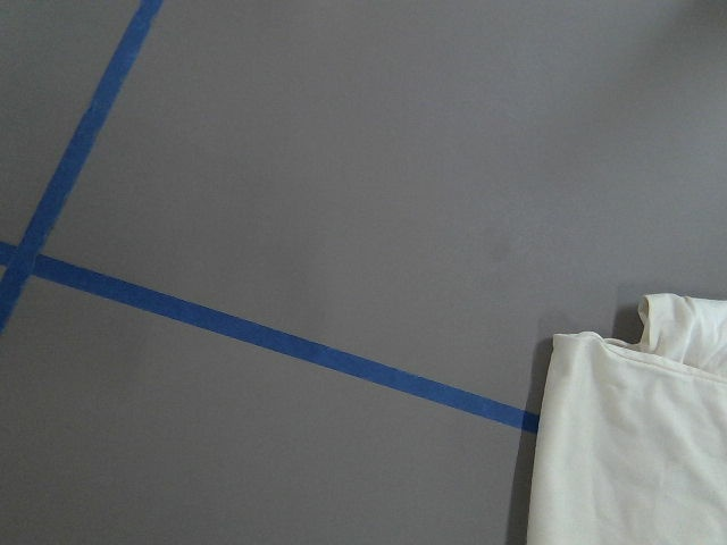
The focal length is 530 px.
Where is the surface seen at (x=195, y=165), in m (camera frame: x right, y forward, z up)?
(-0.083, 0.262, 0.055)

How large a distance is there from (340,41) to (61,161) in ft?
0.521

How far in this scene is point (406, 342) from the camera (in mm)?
272

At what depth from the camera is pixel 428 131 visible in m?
0.302

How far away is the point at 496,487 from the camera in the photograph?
26.9 cm

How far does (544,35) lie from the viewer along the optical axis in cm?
33.9

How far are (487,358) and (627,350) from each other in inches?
3.36

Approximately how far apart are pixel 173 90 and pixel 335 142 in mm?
86

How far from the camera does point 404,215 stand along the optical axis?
0.287 meters

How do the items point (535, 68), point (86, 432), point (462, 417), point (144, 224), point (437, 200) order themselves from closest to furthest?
point (86, 432), point (144, 224), point (462, 417), point (437, 200), point (535, 68)

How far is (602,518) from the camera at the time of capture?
0.276 meters

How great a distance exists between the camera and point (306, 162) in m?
0.278

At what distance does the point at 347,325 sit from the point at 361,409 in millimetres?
42

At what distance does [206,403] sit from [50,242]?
3.97 inches

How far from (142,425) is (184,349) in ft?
0.121

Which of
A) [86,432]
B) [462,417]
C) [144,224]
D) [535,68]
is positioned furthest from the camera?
[535,68]

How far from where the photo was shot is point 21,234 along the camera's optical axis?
0.235 meters

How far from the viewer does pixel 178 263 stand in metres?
0.250

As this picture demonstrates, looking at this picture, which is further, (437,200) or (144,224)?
(437,200)

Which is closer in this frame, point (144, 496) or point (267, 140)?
point (144, 496)

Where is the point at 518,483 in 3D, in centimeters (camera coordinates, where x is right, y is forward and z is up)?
(8.0, 27.3, -10.7)

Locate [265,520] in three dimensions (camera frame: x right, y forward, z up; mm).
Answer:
(-44, 237, -110)

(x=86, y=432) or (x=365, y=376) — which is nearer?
(x=86, y=432)
